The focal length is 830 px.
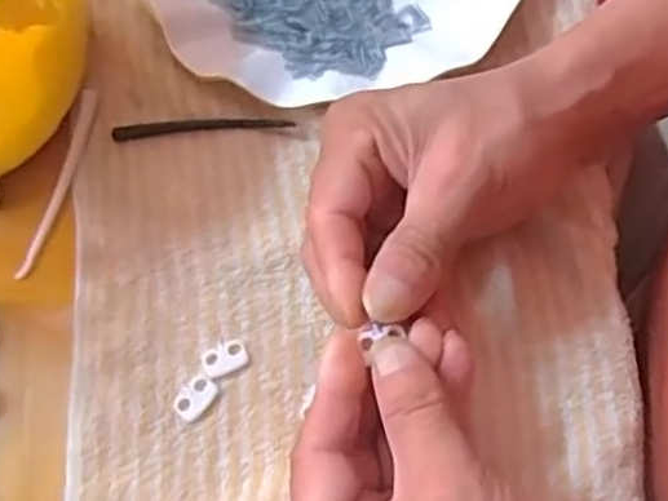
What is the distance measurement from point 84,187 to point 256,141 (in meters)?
0.082

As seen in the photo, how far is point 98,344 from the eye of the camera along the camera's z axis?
13.75 inches

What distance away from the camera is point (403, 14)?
15.98 inches

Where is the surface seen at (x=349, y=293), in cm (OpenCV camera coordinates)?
(0.5, 1.5, 29.0)

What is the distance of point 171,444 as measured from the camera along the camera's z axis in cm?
33.5

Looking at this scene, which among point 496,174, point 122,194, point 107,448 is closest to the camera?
point 496,174

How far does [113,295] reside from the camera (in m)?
0.360

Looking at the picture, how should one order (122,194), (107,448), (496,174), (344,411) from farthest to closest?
(122,194)
(107,448)
(496,174)
(344,411)

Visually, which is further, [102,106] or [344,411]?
[102,106]

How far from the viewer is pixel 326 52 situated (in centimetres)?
39.7

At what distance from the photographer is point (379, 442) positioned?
0.294 meters

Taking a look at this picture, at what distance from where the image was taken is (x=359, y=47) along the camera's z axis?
15.63 inches

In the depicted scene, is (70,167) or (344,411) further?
(70,167)

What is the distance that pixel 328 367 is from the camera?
0.896 ft

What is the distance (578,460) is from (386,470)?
81mm

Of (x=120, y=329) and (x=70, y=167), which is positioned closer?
(x=120, y=329)

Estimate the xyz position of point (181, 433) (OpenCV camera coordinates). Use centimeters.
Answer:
(-6.1, 7.4, 33.6)

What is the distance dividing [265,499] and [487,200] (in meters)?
0.140

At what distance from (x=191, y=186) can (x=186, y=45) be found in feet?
0.219

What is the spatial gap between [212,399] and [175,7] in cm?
18.8

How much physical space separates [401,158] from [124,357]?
0.477 feet

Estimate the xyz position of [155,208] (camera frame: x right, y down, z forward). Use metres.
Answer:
(-0.081, -0.019, 0.377)

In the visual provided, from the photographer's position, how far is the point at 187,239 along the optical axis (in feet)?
1.205
